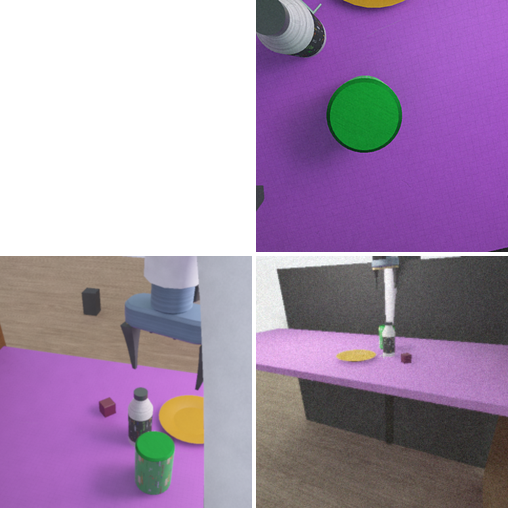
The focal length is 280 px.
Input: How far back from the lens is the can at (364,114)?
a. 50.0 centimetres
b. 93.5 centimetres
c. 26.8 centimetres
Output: c
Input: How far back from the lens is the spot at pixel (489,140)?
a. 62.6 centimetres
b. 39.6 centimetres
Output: b
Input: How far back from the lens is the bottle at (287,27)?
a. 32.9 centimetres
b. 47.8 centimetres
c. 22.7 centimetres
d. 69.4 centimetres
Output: c
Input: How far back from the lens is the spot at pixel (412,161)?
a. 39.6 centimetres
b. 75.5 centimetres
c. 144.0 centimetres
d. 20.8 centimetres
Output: a
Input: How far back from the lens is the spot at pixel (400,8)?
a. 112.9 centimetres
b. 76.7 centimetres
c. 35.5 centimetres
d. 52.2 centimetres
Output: c
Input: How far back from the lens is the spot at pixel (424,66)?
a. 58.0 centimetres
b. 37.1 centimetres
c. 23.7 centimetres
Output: b
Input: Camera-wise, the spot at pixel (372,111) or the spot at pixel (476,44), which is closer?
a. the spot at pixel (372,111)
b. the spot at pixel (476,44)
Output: a
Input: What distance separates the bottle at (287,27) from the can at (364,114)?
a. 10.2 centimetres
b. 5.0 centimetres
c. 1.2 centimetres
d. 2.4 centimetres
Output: a
